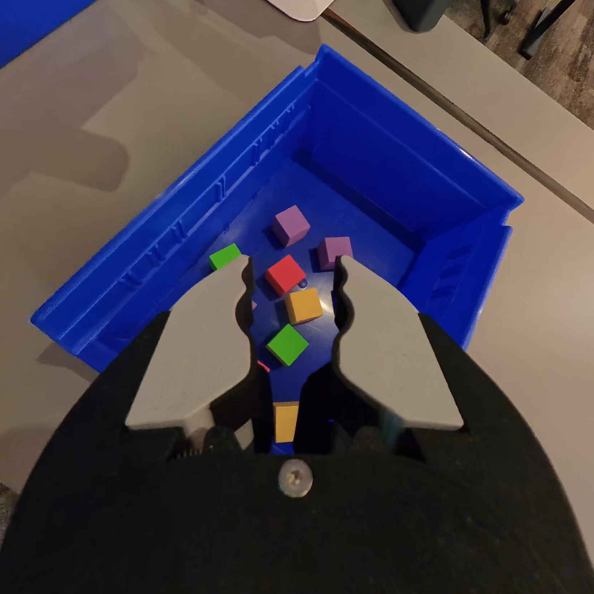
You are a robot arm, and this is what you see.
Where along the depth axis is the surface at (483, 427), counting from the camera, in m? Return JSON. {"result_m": 0.064}
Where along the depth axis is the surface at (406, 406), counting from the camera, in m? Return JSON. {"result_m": 0.068}
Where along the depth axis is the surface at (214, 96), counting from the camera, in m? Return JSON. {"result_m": 0.305}
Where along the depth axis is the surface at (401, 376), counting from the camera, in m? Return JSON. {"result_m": 0.074}
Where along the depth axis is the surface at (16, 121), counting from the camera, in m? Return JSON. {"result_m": 0.252}
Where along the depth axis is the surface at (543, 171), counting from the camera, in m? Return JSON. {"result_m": 0.408}
